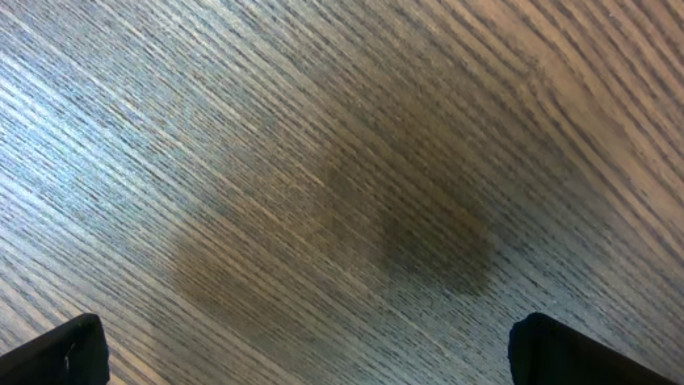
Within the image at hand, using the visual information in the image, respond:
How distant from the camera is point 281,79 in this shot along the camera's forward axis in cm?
9.7

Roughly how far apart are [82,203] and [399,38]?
89mm

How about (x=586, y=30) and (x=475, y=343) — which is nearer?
(x=586, y=30)

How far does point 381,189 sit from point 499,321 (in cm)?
4.8

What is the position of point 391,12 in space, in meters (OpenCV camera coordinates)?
(0.011, -0.039, 0.092)

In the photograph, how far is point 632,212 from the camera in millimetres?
105

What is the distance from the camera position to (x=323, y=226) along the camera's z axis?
0.351ft

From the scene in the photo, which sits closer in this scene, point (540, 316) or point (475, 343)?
point (540, 316)

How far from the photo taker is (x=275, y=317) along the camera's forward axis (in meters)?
0.115

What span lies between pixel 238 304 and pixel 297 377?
0.091 ft

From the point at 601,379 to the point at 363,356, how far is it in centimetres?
6.1

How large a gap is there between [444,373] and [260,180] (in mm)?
73

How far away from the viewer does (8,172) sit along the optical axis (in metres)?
0.104

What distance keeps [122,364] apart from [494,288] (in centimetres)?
10.7

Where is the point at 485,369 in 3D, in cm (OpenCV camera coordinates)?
(3.9, 4.8, 11.9)

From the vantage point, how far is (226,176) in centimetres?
10.4

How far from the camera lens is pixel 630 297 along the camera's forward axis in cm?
11.1

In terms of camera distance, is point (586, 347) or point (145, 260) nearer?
point (586, 347)

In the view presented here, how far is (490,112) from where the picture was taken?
3.87 inches

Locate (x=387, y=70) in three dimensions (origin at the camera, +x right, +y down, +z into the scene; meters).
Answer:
(0.010, -0.027, 0.096)

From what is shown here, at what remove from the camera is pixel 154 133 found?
0.330ft
